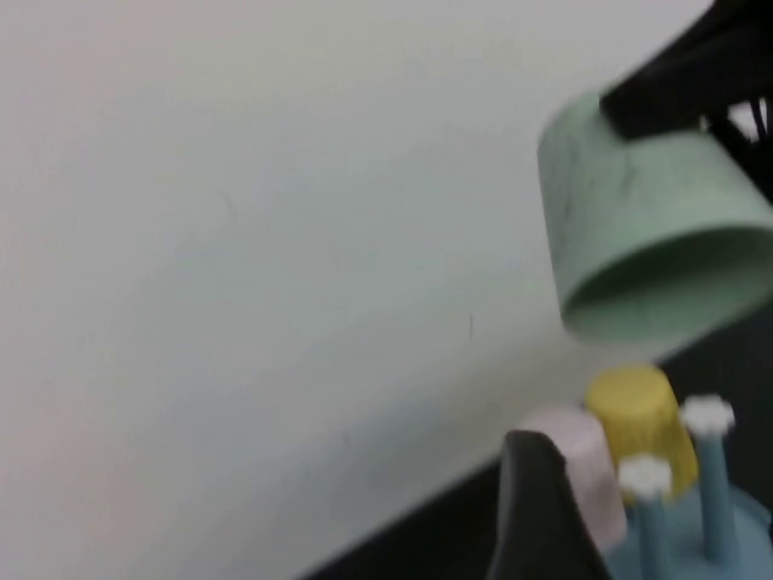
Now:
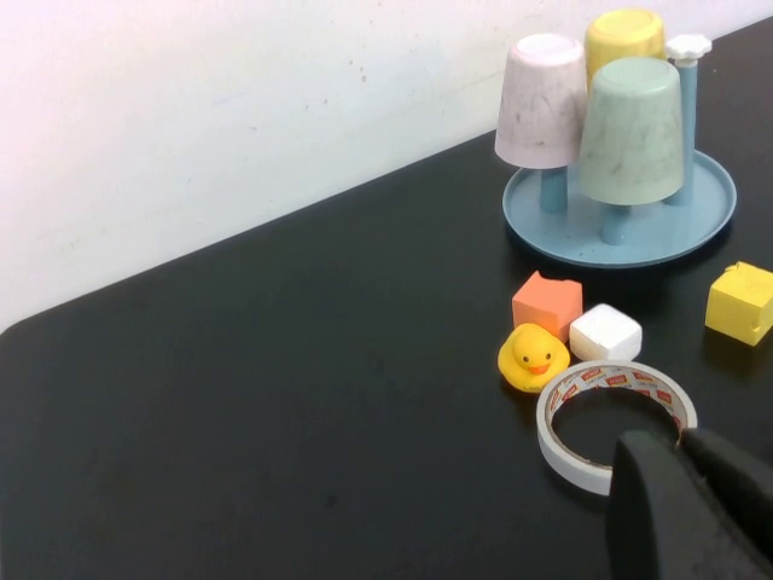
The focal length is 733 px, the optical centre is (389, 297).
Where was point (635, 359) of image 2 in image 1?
out of view
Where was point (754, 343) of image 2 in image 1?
out of view
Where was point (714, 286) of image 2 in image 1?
out of view
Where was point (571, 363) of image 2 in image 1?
out of view
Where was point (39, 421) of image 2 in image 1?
out of view
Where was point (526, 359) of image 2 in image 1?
out of view
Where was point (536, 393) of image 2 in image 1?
out of view
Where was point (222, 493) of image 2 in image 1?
out of view
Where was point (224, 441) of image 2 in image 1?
out of view
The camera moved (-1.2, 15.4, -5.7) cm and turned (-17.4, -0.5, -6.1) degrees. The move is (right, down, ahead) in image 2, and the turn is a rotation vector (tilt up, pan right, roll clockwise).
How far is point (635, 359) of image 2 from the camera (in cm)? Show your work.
In image 1: out of view, so can't triangulate
Depth by eye ~ 51.8 cm
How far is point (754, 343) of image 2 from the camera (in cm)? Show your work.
In image 1: out of view, so can't triangulate
Depth by eye ~ 50.7 cm
